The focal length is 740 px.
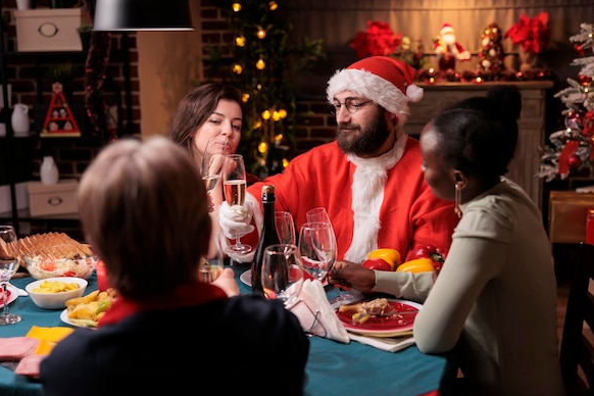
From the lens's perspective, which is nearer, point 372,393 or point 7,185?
point 372,393

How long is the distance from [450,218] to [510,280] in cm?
78

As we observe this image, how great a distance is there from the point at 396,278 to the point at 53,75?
3.04 meters

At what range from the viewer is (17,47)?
13.5 ft

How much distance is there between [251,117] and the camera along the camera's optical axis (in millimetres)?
4966

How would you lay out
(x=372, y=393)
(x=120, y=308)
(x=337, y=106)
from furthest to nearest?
(x=337, y=106) > (x=372, y=393) > (x=120, y=308)

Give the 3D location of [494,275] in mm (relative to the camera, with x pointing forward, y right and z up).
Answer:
(1511, 404, -158)

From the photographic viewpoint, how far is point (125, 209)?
0.96 m

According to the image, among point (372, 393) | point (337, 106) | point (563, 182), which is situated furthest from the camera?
point (563, 182)

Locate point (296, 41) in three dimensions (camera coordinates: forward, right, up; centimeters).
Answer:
(543, 0, 115)

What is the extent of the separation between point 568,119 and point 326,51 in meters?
1.84

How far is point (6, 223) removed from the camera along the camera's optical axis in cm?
436

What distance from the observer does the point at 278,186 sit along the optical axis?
2.62 metres

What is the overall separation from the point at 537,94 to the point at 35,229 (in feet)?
11.1

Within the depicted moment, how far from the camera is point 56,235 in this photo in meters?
2.26

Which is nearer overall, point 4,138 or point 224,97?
point 224,97

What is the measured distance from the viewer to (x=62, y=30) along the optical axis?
404cm

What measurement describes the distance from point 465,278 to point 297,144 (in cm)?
414

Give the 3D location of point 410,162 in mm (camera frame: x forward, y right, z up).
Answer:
(2558, 394, 122)

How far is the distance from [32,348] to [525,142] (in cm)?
413

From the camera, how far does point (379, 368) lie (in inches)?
57.2

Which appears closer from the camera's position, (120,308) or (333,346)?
(120,308)

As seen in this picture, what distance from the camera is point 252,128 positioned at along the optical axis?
4864mm
